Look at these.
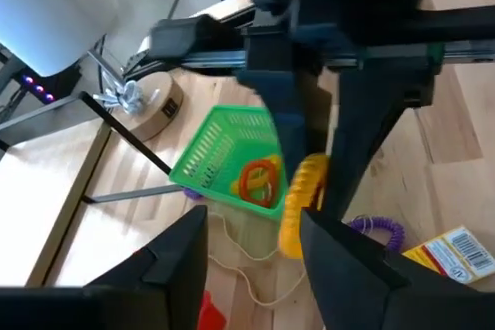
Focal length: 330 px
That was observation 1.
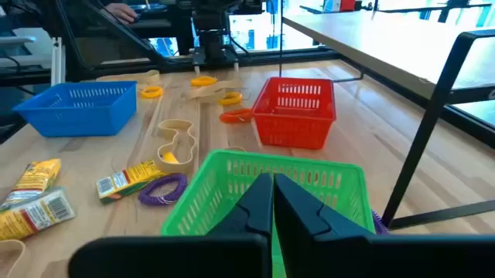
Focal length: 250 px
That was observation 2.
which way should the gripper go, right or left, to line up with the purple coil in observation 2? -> left
